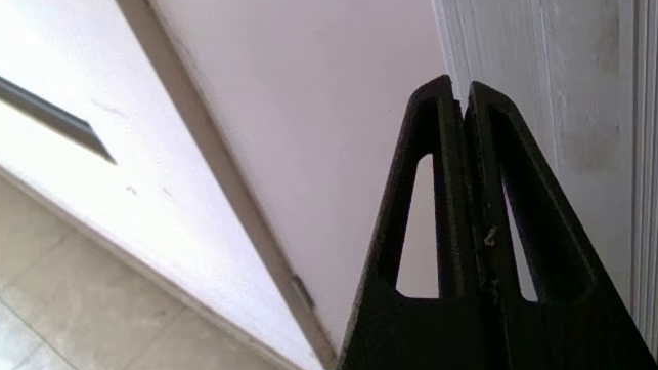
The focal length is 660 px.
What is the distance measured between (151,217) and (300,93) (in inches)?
32.00

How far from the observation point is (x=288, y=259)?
1156 millimetres

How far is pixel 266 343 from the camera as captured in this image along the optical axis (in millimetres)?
1545

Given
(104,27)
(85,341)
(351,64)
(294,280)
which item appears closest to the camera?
(351,64)

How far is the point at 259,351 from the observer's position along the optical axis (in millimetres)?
1597

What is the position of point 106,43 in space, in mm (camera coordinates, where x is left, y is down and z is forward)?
(296, -190, 917)

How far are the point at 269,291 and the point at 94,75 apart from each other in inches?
19.16

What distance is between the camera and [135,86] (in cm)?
95.9

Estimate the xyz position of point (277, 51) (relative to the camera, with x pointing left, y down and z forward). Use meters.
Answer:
(0.053, -0.139, 0.701)

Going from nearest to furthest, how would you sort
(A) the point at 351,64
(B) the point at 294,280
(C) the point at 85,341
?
(A) the point at 351,64, (B) the point at 294,280, (C) the point at 85,341

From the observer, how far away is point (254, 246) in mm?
1132

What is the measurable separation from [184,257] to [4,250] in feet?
3.46

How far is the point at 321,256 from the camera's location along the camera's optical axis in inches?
40.59

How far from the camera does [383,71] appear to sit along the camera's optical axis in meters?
0.60

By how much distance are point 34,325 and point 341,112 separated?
5.267 feet

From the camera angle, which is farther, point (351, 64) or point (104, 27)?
point (104, 27)

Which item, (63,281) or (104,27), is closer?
(104,27)

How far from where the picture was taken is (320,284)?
1.14 meters

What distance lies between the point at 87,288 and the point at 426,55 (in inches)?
67.20

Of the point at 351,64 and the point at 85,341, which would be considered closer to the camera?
the point at 351,64

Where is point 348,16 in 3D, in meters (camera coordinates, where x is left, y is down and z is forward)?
(-0.017, -0.147, 0.579)

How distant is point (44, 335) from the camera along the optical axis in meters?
1.96

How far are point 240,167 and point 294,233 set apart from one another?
5.15 inches
